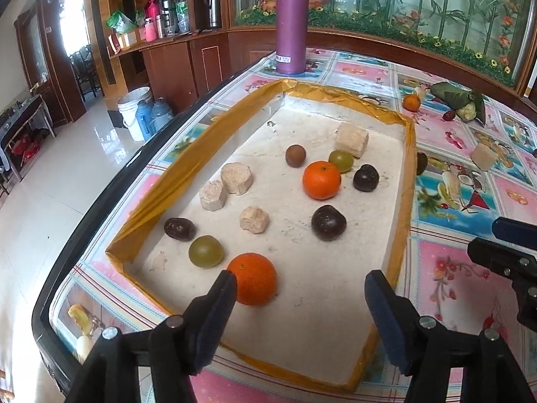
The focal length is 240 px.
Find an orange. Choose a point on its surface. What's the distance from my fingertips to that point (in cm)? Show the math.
Where the fingertips would meet: at (299, 273), depth: about 13.1 cm
Orange: at (252, 279), depth: about 14.1 cm
Forward = object depth - fingertip depth = 14.1 - 13.1 = 1.0 cm
Right of the fingertips: about -2.9 cm
Down from the fingertips: about 0.7 cm
Straight-line distance = sqrt(forward^2 + right^2 + down^2) = sqrt(1.0^2 + (-2.9)^2 + 0.7^2) = 3.1 cm
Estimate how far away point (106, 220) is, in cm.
19.1
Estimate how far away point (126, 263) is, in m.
0.14
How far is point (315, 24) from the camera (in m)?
0.98
